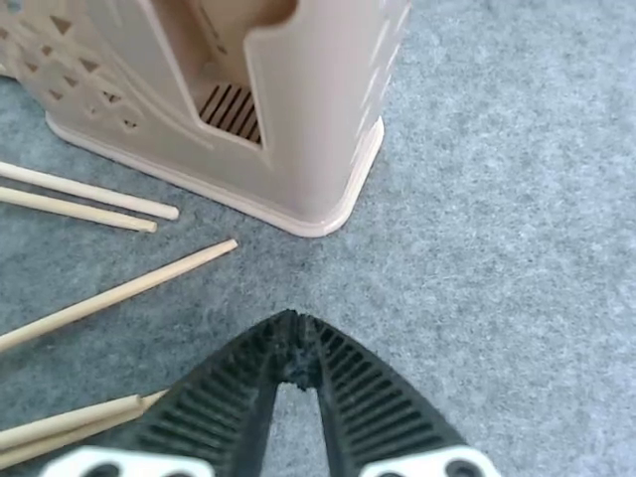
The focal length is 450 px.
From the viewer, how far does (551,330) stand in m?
0.172

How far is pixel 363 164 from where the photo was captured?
19.0cm

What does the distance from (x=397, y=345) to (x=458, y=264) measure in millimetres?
41

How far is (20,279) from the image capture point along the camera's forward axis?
177 millimetres

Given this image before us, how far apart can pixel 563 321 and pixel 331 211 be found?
0.098 meters

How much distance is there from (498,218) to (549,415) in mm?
76

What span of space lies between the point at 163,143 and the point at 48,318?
76 mm

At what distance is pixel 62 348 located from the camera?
16.8 cm

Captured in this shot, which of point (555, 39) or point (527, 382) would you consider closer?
point (527, 382)

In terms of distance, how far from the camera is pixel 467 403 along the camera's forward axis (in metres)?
0.163

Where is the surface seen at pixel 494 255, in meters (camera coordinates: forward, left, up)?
(0.182, -0.073, -0.009)

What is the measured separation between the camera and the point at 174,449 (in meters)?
0.078

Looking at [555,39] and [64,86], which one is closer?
[64,86]

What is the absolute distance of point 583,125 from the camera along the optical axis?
0.671ft

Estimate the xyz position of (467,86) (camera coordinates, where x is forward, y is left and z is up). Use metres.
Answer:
(0.211, -0.071, 0.068)

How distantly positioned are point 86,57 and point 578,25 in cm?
22.6

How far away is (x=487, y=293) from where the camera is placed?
0.177m

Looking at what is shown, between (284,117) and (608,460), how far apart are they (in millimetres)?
160

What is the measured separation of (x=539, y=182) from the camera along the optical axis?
0.194 m

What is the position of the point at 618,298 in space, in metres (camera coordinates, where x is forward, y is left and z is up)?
(0.177, -0.119, -0.025)
